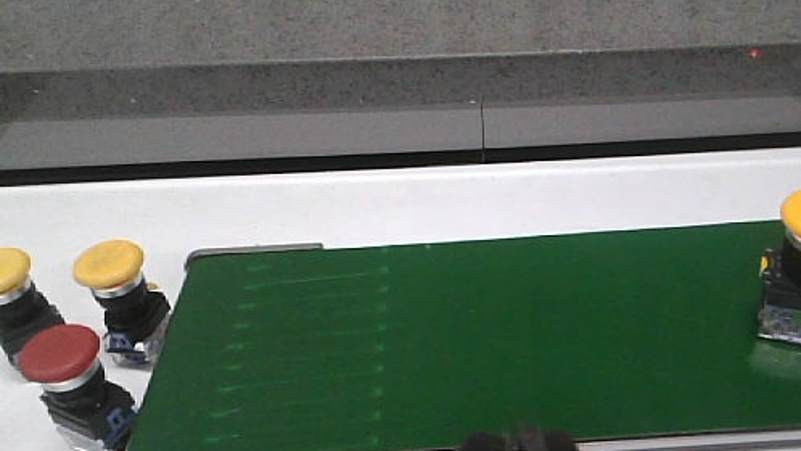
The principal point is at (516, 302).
Input: What are the coordinates, in mm, of the red button in a camera-centered frame with axes x right, y down, z forward?
Output: (-227, 26, 399)
